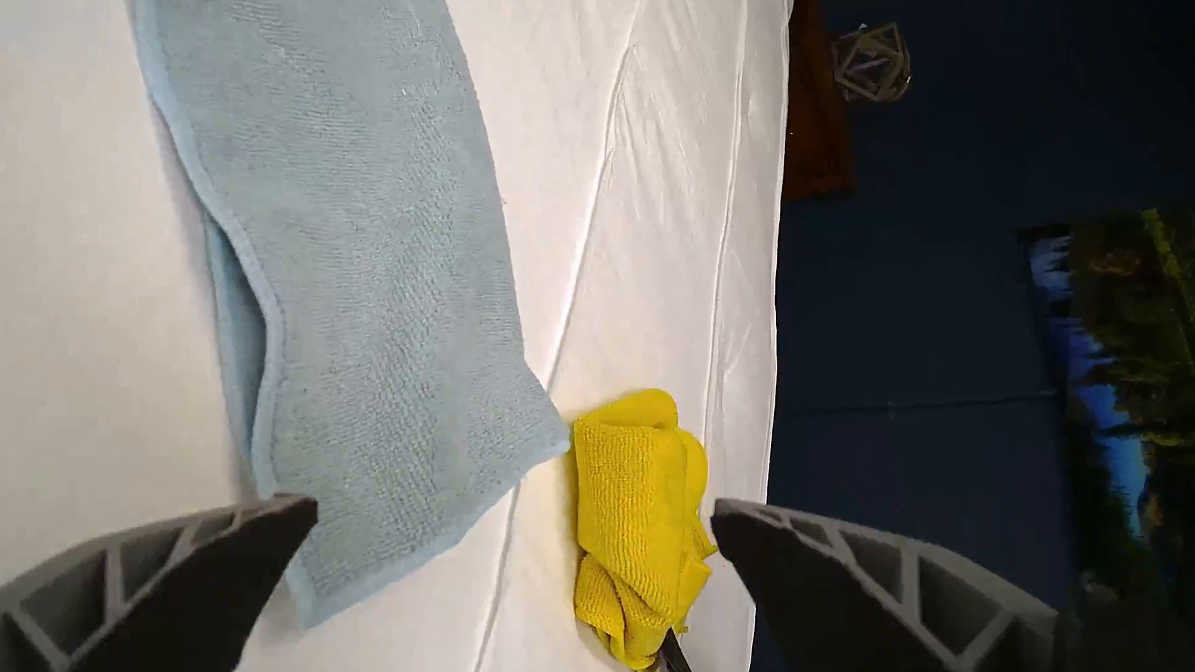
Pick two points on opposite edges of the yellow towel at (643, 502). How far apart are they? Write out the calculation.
Real span ~ 15.0 cm
Opposite edges: (642, 390), (646, 669)
Span in pixels = sqrt((646 - 642)**2 + (669 - 390)**2) = 279 px
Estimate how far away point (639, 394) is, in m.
0.361
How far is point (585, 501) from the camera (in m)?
0.284
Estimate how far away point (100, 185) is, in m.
0.136
